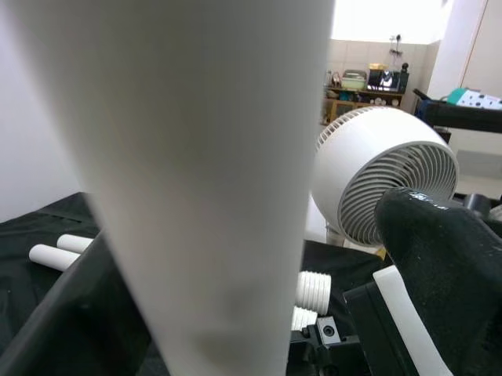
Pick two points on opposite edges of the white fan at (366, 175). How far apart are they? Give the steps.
Actual size ≈ 23.9 cm
Edge pixels: (318, 207), (434, 131)
Size in pixels = √((434 − 318)² + (207 − 131)²) = 139 px
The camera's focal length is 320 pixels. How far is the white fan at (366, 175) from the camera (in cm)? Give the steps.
Depth = focal length × actual size ÷ size in pixels = 320 × 23.9 ÷ 139 = 55.0 cm
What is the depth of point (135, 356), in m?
0.067
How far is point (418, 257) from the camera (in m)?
0.075
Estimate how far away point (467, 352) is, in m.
0.061
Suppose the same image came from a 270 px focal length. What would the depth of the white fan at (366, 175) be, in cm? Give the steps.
Depth = focal length × actual size ÷ size in pixels = 270 × 23.9 ÷ 139 = 46.4 cm
